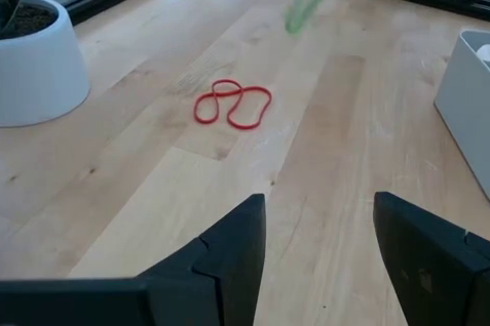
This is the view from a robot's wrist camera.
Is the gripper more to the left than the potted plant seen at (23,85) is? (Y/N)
N
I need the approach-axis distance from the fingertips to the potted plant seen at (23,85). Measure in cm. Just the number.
15.5
